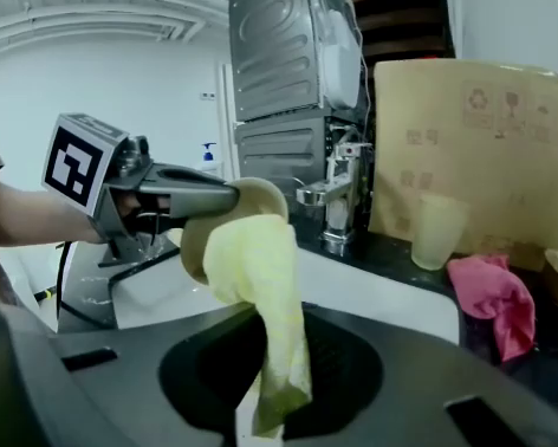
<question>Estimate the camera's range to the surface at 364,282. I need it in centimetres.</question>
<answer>23.8 cm</answer>
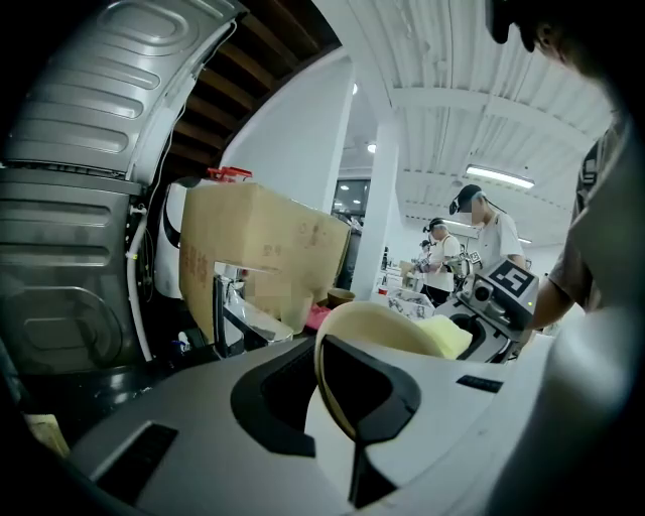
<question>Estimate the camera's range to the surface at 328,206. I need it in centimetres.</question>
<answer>86.2 cm</answer>
